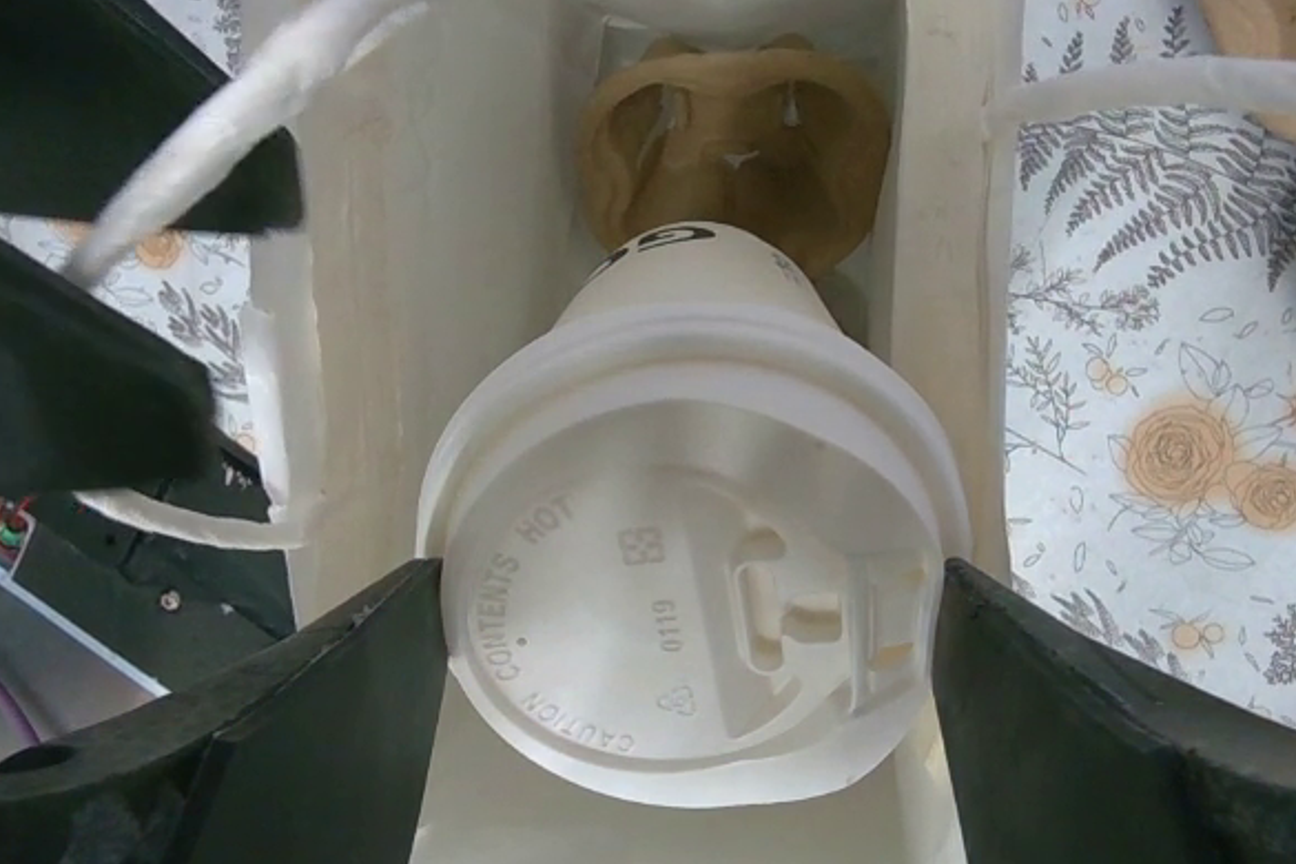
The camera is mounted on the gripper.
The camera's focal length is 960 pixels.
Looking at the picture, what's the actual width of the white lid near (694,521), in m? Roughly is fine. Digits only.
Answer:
0.07
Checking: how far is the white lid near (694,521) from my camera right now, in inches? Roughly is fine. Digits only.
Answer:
5
